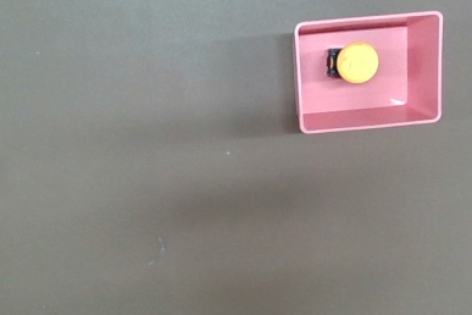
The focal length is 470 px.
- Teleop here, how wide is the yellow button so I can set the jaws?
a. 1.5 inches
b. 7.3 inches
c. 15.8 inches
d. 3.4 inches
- a
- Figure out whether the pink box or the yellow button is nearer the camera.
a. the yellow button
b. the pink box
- a
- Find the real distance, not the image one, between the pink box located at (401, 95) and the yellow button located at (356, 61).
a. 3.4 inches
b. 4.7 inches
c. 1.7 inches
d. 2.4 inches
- b
